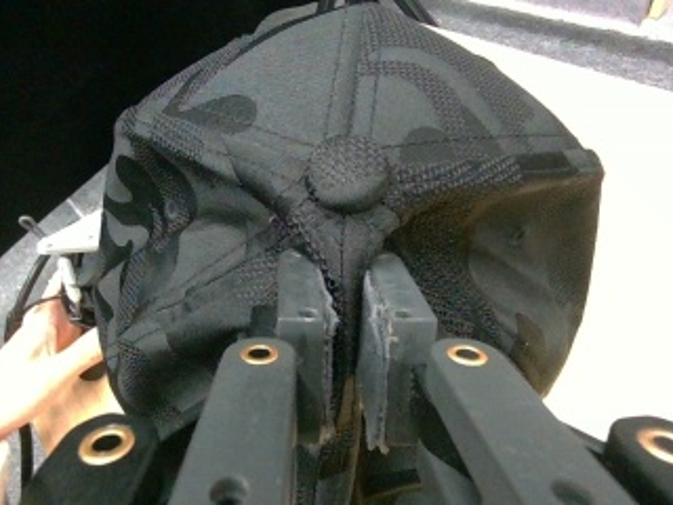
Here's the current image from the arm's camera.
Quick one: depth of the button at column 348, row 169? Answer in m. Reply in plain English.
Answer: The camera sees the button at column 348, row 169 at a depth of 0.093 m.
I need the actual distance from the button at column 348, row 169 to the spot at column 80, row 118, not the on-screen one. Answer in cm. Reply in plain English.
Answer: As the crow flies, the button at column 348, row 169 to the spot at column 80, row 118 is 140.2 cm.
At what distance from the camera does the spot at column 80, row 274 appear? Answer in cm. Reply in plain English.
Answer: The depth of the spot at column 80, row 274 is 31.7 cm.
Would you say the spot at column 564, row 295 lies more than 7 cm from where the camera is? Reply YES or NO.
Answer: YES
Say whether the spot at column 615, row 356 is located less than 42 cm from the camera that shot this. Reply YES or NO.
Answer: YES
